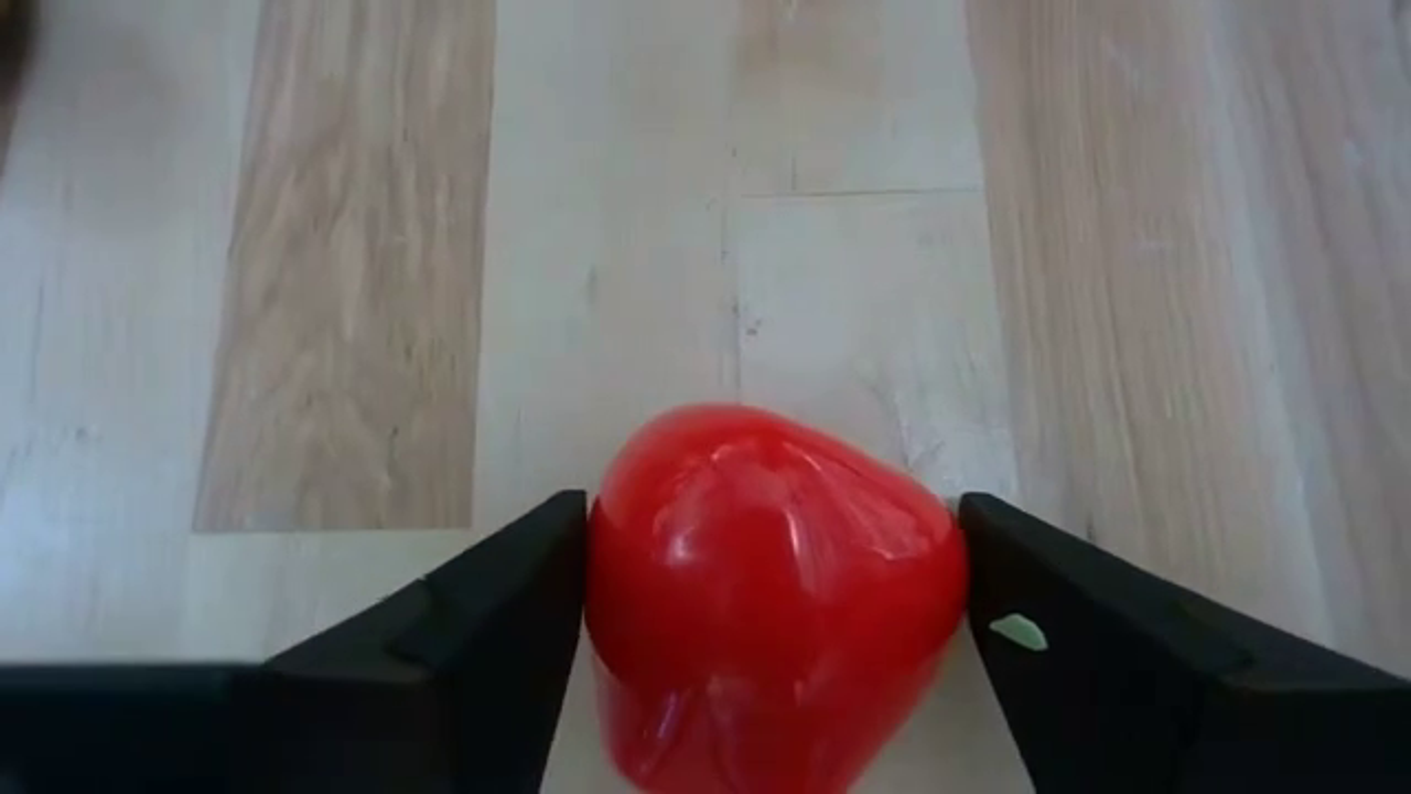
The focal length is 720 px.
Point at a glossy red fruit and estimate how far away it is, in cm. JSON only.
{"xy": [777, 559], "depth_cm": 8.5}
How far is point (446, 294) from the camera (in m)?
0.120
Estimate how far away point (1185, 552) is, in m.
0.106
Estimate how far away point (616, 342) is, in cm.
11.7
